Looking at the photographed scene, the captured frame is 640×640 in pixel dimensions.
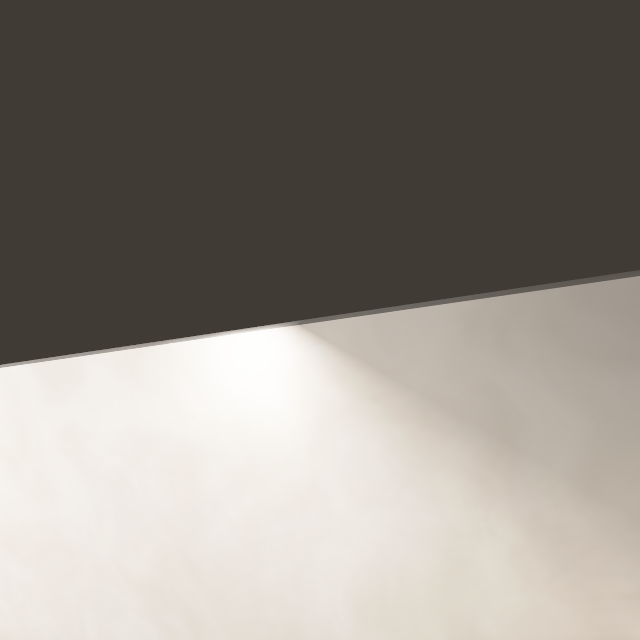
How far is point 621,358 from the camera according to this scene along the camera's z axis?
1076mm

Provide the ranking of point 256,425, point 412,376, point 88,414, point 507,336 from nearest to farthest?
point 507,336 < point 412,376 < point 256,425 < point 88,414

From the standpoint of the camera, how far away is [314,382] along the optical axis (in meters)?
1.398

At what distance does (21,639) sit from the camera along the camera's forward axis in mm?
2237

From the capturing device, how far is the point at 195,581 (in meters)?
1.723

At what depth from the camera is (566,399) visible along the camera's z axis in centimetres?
113.6

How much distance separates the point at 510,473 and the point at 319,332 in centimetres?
53.9

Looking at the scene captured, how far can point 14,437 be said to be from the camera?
79.15 inches

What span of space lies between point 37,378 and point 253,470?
0.879 metres

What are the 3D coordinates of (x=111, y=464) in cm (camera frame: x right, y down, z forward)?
(-67.5, 46.8, 180.0)

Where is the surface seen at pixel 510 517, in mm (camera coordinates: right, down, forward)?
(423, 438, 1234)

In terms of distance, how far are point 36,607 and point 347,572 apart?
4.679ft

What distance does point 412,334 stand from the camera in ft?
4.130

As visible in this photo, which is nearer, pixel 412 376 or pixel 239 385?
pixel 412 376

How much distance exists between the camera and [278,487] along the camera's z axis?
4.955 ft

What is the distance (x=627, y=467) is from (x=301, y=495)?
2.556 feet

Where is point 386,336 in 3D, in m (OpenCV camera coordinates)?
(0.154, 0.038, 1.288)

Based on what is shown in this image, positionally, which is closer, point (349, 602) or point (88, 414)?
point (349, 602)

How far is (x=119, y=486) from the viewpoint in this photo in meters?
1.802

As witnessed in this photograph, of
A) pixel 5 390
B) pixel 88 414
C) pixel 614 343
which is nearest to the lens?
pixel 614 343

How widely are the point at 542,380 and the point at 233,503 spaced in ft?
3.041

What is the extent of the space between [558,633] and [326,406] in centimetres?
71.9

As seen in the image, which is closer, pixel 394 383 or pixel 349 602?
pixel 394 383
